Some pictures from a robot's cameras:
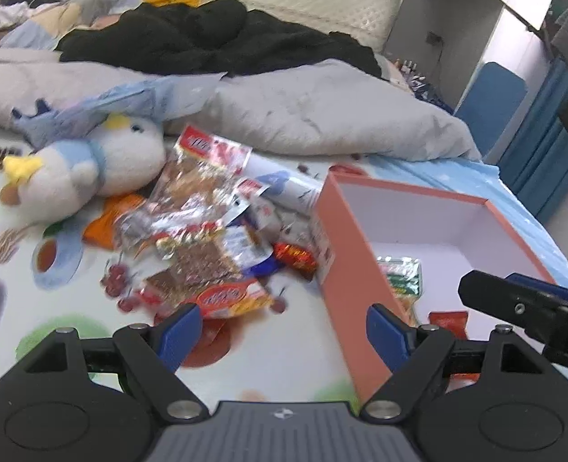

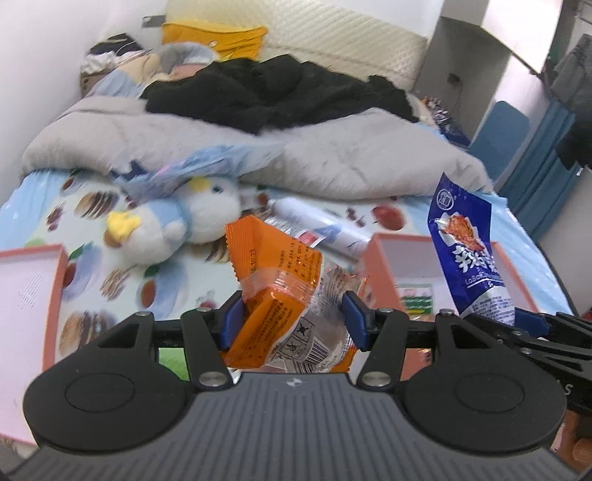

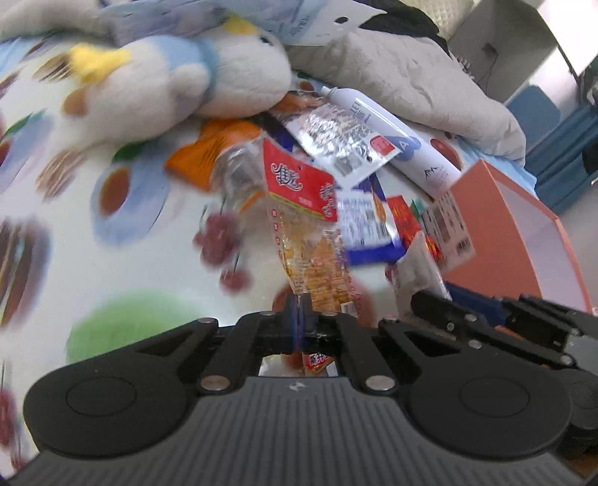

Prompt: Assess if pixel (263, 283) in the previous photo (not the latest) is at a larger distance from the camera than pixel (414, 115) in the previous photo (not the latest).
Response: no

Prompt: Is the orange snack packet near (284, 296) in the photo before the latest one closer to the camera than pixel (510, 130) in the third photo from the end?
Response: yes

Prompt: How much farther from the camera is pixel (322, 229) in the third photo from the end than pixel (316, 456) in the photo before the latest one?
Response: 392 millimeters

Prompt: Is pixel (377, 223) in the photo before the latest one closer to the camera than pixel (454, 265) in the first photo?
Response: no

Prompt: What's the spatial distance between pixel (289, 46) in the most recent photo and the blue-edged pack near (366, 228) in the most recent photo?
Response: 304 millimeters

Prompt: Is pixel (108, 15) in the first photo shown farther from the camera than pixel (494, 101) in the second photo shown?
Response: no

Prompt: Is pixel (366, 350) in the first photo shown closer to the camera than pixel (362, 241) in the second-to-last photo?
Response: yes

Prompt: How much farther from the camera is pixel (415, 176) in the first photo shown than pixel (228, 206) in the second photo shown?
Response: 301 millimeters

